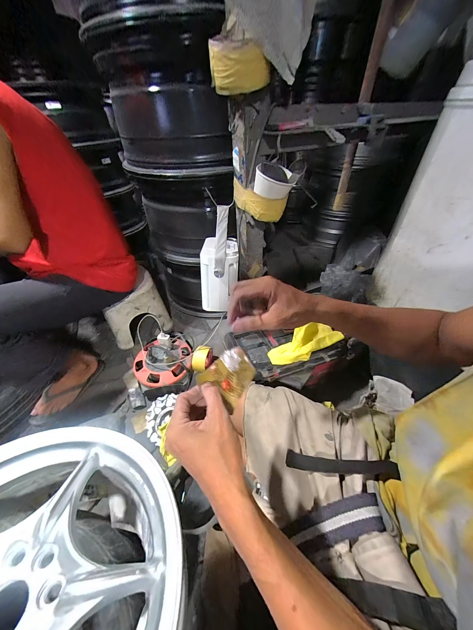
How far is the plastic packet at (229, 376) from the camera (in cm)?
36.0
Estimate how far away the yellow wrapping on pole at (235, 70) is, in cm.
36.3
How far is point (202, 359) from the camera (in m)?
0.82
